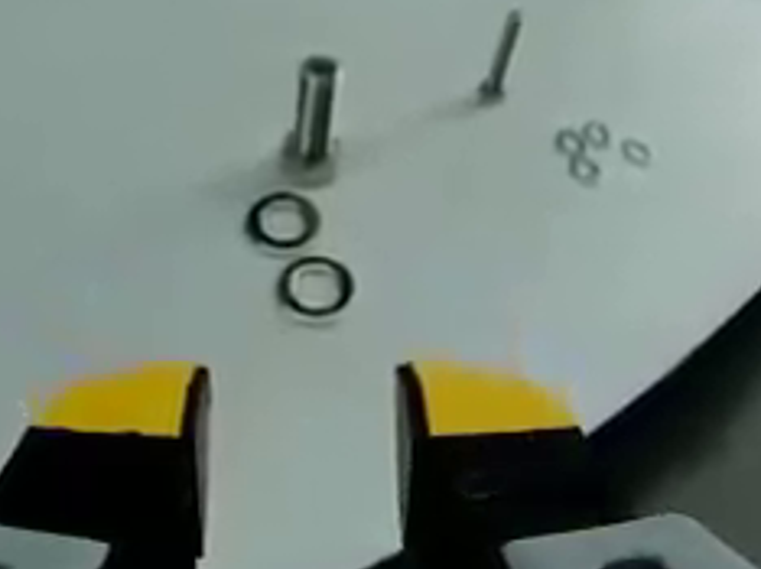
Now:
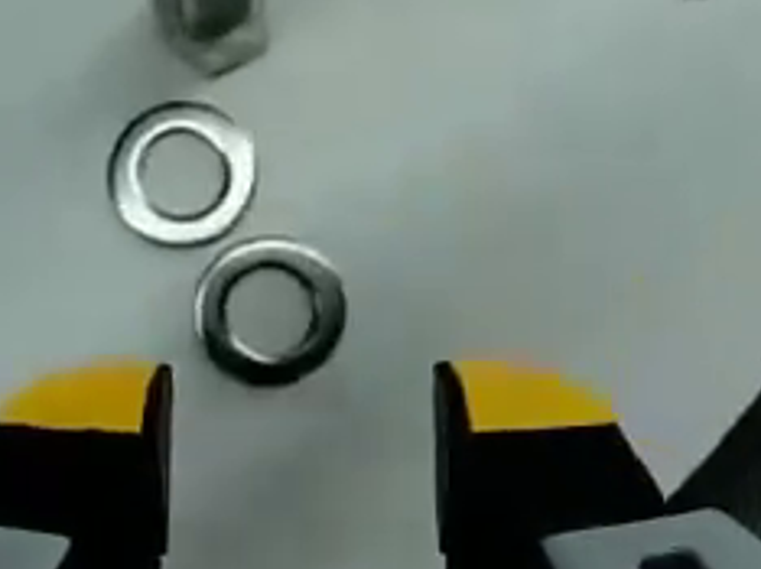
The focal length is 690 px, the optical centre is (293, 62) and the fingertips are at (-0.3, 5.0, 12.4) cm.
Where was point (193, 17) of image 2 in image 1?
[305, 148]
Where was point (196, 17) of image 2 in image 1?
[307, 149]
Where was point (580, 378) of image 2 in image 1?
[537, 380]
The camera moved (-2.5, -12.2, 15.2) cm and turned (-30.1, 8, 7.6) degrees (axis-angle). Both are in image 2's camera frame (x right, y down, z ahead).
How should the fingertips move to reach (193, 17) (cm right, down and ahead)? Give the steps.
Same point in image 1: (305, 148)
Lens distortion: small
Without the rotation = (305, 148) rotated by (30.1, -8, -7.6) degrees = (190, -227)
Parallax in y = -227 − 17 = -244 px
Pixels from centre = -227 − 62 = -289 px
Depth = (focal length × move down − pixels from centre × move ahead) ÷ parallax = (690 × (-12.2) − (-289) × 15.2) ÷ (-244) = (-8418 − (-4392.8)) ÷ (-244) = -4025.2 ÷ (-244) = 16.5 cm
Right of the camera = (x − centre x) × depth ÷ focal length = (193 − 293) × 16.5 ÷ 690 = -2.4 cm
Down from the camera = (y − centre y) × depth ÷ focal length = (17 − 62) × 16.5 ÷ 690 = -1.1 cm
From the fingertips = (right, down, depth) − fingertips = (-2.4, -1.1, 16.5) − (-0.3, 5.0, 12.4) = (-2.1, -6.1, 4.1) cm
Would closing now pinch that exact spot? no
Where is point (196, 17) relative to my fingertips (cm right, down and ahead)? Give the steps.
Same point in image 1: (307, 149)
Lens distortion: small
Without the rotation = (307, 149) rotated by (30.1, -8, -7.6) degrees = (192, -226)
Parallax in y = -226 − 17 = -243 px
Pixels from centre = -226 − 62 = -288 px
Depth = (focal length × move down − pixels from centre × move ahead) ÷ parallax = (690 × (-12.2) − (-288) × 15.2) ÷ (-243) = (-8418 − (-4377.6)) ÷ (-243) = -4040.4 ÷ (-243) = 16.6 cm
Right of the camera = (x − centre x) × depth ÷ focal length = (196 − 293) × 16.6 ÷ 690 = -2.3 cm
Down from the camera = (y − centre y) × depth ÷ focal length = (17 − 62) × 16.6 ÷ 690 = -1.1 cm
From the fingertips = (right, down, depth) − fingertips = (-2.3, -1.1, 16.6) − (-0.3, 5.0, 12.4) = (-2.0, -6.1, 4.2) cm
Would closing now pinch that exact spot? no
